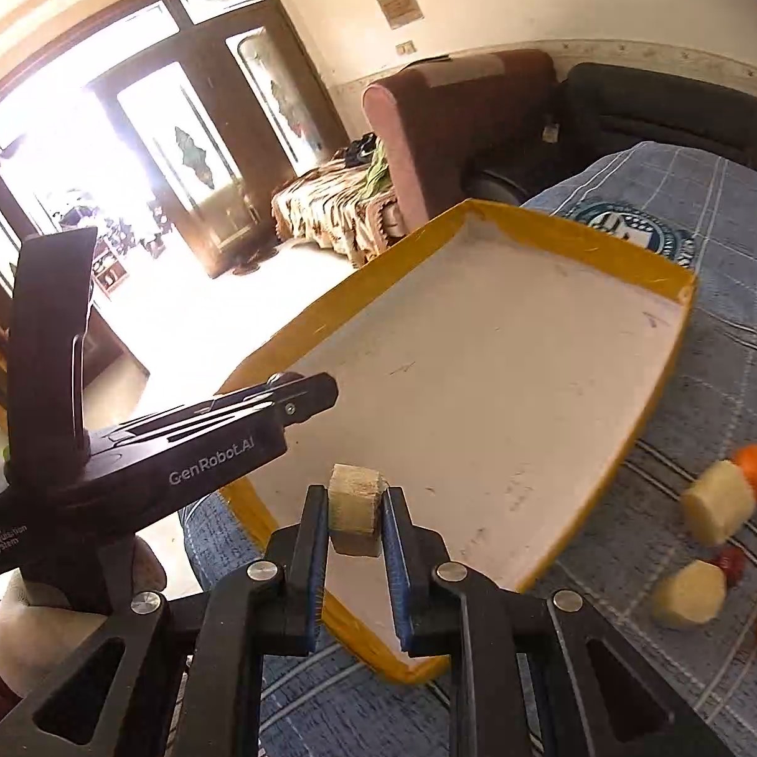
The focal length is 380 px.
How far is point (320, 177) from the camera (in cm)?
219.9
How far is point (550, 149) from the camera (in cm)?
106.0
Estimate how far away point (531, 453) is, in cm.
19.3
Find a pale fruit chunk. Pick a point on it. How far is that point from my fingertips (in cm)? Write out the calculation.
Where the fingertips would meet: pixel (352, 503), depth ≈ 12.9 cm
Pale fruit chunk: pixel (354, 508), depth ≈ 11.0 cm
Forward = object depth − fingertip depth = 11.0 − 12.9 = -1.9 cm
Right of the fingertips ≈ 0.0 cm
Down from the fingertips ≈ -0.4 cm
Total distance = √(forward² + right² + down²) = √((-1.9)² + 0.0² + (-0.4)²) = 1.9 cm
